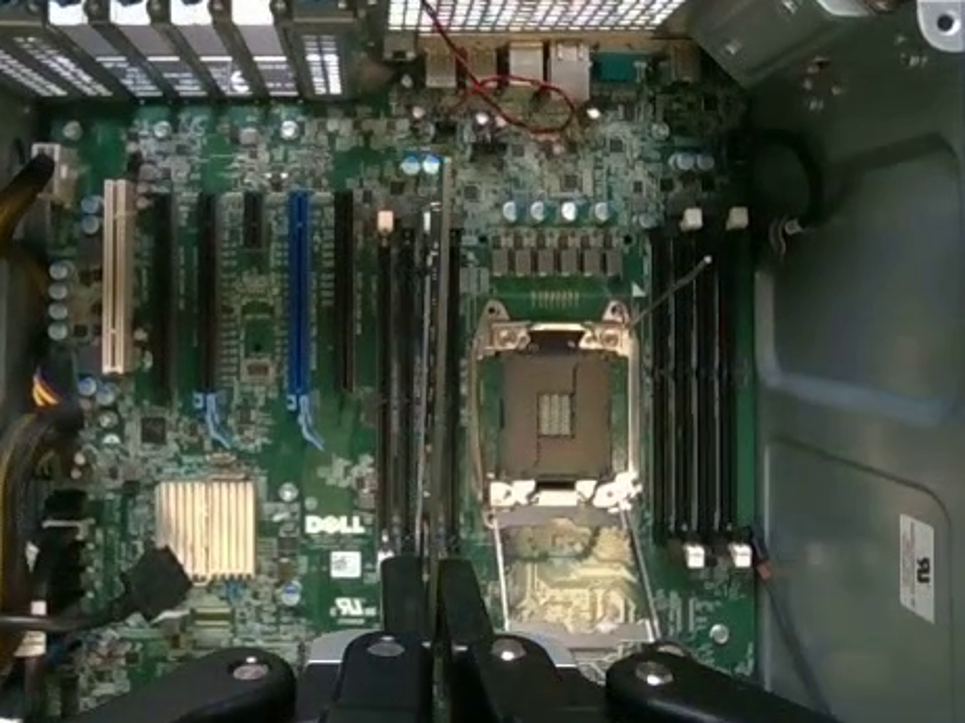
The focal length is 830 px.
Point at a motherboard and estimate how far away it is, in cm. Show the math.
Location: (397, 320)
Opposite edges: (78, 393), (749, 353)
Apparent span = √((749 - 78)² + (393 - 353)²) = 672 px
Physical span ≈ 30.5 cm
Depth = focal length · physical span / apparent span = 830 · 30.5 / 672 = 37.7 cm
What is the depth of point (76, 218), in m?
0.38
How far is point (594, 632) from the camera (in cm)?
37.2
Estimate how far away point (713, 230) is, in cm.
36.6
